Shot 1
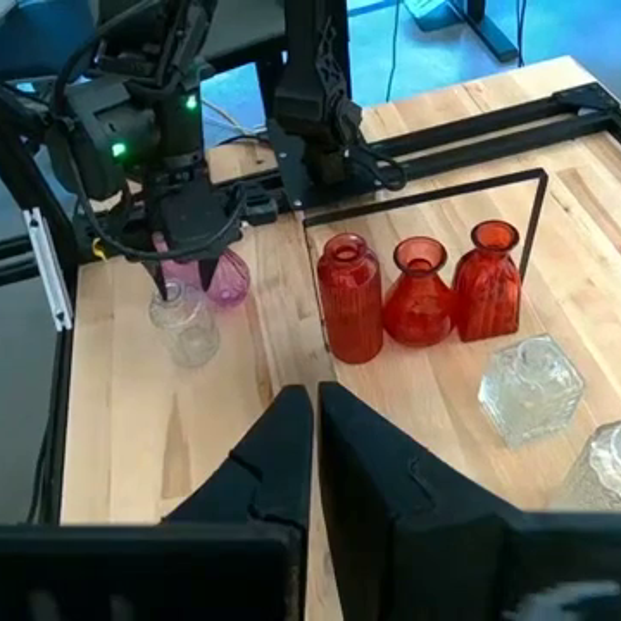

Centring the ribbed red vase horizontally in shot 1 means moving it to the left.
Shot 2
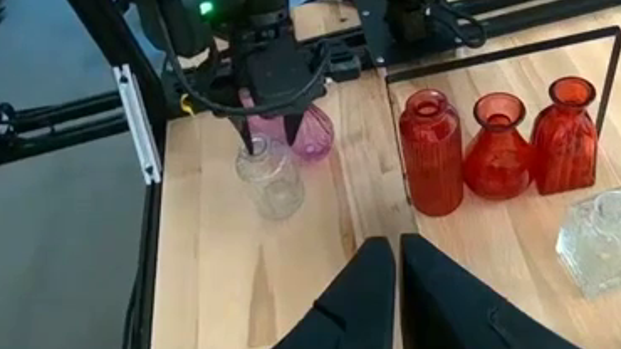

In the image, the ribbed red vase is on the right.
